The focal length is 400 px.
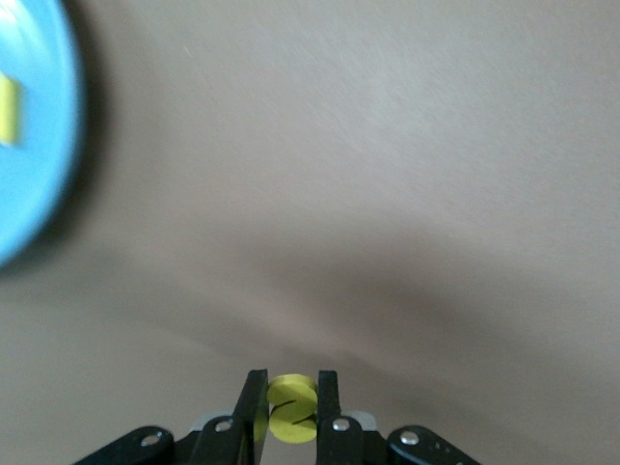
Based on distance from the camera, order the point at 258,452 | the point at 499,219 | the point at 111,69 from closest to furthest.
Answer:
the point at 258,452, the point at 499,219, the point at 111,69

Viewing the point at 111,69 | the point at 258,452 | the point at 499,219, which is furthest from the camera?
the point at 111,69

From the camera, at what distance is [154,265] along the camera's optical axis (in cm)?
21.5

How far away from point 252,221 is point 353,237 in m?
0.051

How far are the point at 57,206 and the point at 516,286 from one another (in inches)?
9.42

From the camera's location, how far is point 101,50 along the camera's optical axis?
0.205 m

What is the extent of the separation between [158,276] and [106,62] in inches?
4.40

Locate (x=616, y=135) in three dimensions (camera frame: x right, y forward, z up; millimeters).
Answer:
(131, 169, 41)

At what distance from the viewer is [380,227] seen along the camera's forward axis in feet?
0.630

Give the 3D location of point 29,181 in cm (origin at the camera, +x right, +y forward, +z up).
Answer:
(-14.1, 20.3, 2.6)

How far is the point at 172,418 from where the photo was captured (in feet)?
0.741

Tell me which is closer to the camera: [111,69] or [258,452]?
[258,452]

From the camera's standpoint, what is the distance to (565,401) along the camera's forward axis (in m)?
0.187

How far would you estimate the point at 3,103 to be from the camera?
0.206 metres

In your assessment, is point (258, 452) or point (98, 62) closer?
point (258, 452)

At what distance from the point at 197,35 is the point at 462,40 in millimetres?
123

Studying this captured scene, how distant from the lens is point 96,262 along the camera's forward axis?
0.221m

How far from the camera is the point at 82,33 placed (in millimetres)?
205

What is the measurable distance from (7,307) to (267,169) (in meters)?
0.177

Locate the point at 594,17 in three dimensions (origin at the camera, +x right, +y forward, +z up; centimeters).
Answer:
(11.8, 16.5, 8.9)

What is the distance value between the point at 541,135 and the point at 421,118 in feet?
0.172

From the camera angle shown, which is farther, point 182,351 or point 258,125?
point 182,351

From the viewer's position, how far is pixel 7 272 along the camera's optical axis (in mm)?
232
